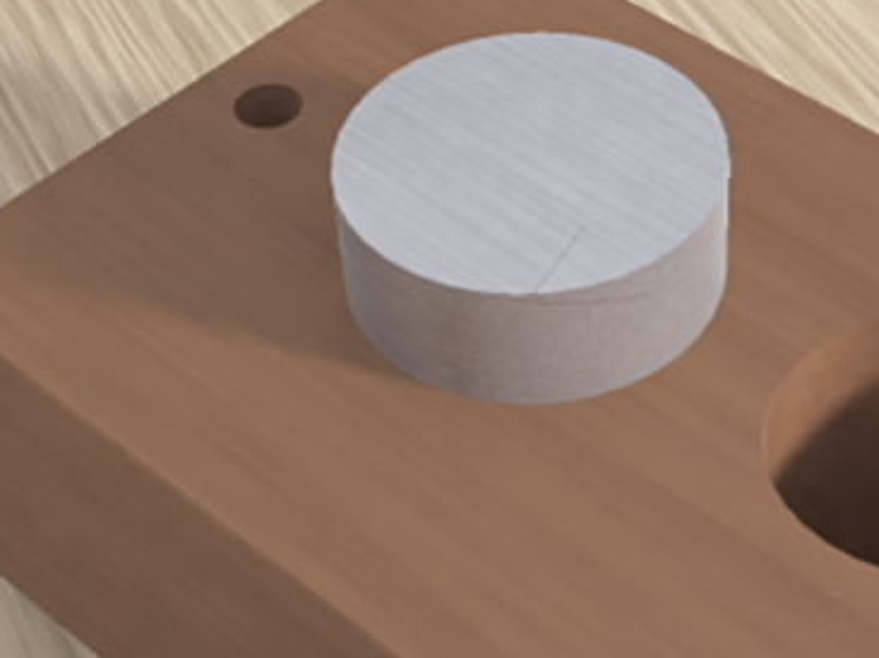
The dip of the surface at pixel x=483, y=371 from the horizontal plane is 90°.
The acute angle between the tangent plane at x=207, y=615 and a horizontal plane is 90°.
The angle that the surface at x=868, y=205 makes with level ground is 0°.
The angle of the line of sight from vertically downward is 46°.
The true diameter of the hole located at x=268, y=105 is 1 centimetre.
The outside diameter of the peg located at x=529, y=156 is 4 centimetres.
